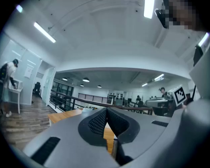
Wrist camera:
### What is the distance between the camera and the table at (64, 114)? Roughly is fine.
0.7 metres

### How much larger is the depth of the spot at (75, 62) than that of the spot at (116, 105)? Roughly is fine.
0.7 metres

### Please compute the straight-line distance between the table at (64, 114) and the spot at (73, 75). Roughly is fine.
6.1 metres

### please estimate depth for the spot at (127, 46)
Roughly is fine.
1.6 metres

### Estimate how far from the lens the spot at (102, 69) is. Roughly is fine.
1.8 metres

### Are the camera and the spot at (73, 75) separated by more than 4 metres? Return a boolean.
true

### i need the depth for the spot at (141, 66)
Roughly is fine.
1.3 metres

